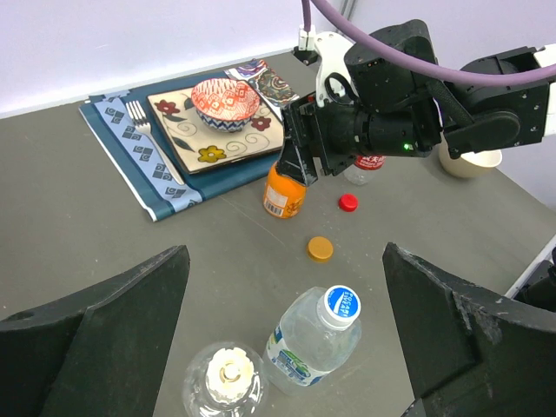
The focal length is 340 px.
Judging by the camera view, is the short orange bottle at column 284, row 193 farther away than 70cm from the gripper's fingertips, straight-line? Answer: No.
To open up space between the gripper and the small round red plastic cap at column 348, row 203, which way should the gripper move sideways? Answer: Left.
